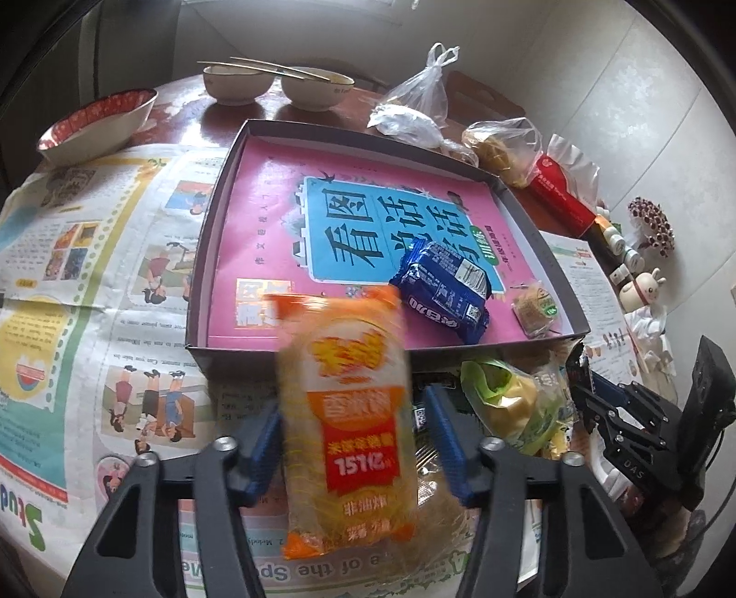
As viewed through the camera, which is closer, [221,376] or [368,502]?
[368,502]

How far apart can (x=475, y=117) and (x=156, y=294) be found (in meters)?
1.30

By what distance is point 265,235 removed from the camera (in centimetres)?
17.3

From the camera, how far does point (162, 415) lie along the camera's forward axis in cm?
10.7

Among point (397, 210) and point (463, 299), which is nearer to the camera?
point (463, 299)

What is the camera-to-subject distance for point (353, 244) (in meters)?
0.19

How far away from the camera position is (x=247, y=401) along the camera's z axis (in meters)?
0.13

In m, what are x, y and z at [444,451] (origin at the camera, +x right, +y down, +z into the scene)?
(0.027, 0.045, 0.083)

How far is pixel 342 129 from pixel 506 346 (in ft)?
0.78

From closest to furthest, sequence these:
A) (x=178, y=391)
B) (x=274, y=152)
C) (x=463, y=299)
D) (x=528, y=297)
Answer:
(x=178, y=391), (x=463, y=299), (x=528, y=297), (x=274, y=152)

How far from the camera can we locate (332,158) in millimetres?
246

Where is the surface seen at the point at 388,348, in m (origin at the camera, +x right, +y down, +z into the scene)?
(0.009, 0.011, 0.095)

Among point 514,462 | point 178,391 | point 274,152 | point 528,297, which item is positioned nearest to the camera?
point 514,462

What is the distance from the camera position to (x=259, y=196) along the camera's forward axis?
0.19 meters

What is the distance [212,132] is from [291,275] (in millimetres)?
244

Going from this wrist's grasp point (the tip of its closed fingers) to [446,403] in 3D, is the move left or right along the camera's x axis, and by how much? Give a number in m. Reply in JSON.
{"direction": "right", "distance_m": 0.031}

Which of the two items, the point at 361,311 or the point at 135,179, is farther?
the point at 135,179

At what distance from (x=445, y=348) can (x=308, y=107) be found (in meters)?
0.40

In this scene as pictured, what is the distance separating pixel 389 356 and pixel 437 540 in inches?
3.48

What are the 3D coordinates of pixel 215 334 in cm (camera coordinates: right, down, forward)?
(-7.4, 1.0, 12.9)

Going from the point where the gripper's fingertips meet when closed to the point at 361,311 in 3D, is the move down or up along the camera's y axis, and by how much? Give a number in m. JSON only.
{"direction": "up", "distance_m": 0.036}

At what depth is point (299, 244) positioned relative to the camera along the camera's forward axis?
0.18 metres

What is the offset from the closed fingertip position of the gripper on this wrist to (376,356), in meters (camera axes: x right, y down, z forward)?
(0.005, -0.021, -0.038)

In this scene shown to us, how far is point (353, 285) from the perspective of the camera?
0.574 ft

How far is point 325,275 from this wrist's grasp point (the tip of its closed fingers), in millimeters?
76

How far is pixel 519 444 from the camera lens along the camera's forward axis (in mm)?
134

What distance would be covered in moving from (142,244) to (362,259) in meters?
0.16
